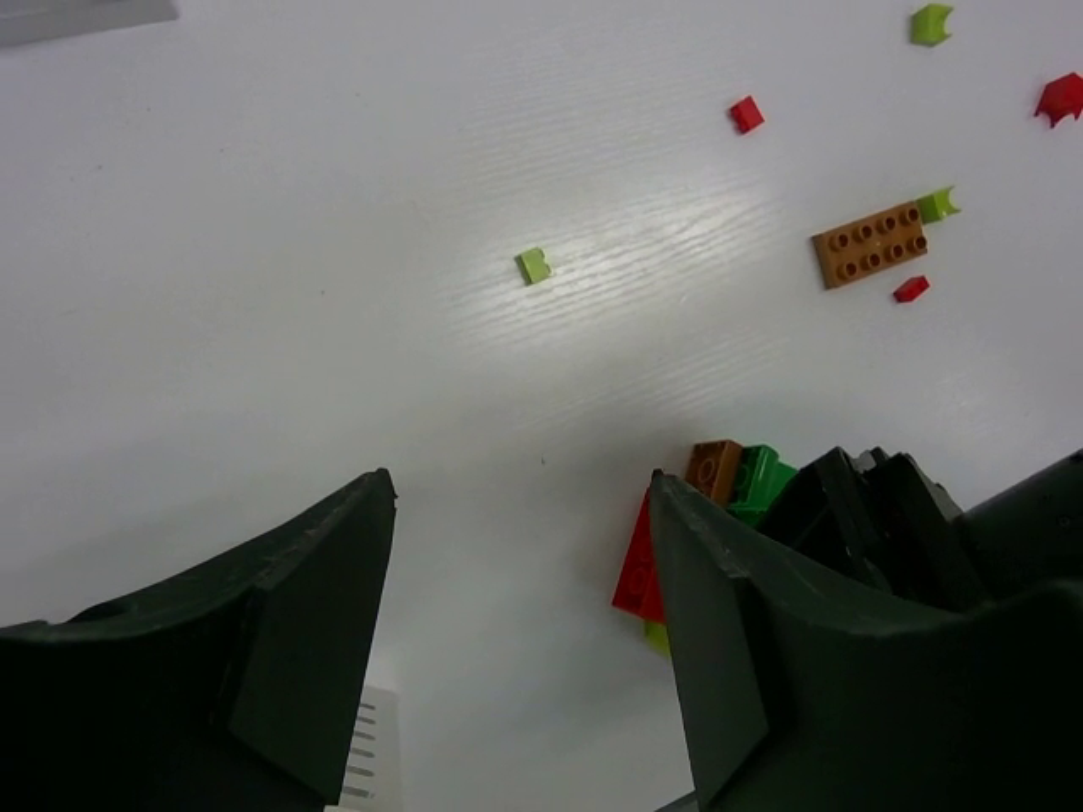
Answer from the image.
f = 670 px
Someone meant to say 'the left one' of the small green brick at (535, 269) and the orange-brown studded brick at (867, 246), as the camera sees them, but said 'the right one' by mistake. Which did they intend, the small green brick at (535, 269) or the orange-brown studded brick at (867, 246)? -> The small green brick.
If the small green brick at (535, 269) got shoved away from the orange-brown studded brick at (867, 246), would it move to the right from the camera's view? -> No.
